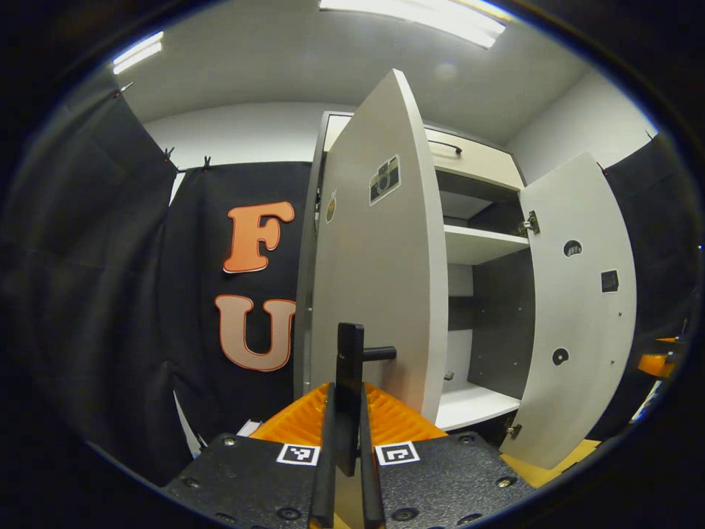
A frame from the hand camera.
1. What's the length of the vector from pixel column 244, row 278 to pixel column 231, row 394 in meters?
0.140 m
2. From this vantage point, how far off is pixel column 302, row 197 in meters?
0.234 m
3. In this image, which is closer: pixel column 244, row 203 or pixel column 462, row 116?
pixel column 244, row 203
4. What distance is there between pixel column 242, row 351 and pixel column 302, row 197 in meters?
0.188 m
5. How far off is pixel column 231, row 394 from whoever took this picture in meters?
0.184 m
